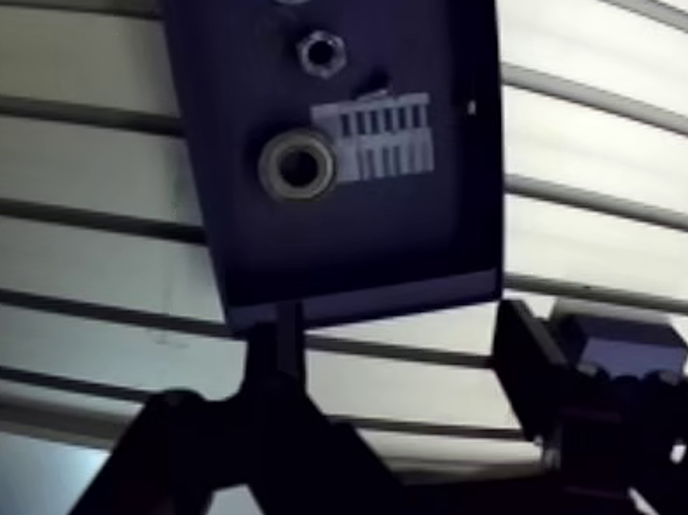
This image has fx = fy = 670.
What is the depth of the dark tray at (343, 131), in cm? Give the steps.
Physical span: about 12.7 cm
Edges: (183, 129), (500, 104)
Span in pixels = sqrt((500 - 183)^2 + (129 - 104)^2) = 318 px
Depth = focal length * physical span / span in pixels = 670 * 12.7 / 318 = 26.8 cm
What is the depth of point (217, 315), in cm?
32.8
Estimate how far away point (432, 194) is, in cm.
29.3
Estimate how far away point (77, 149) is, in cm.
28.7
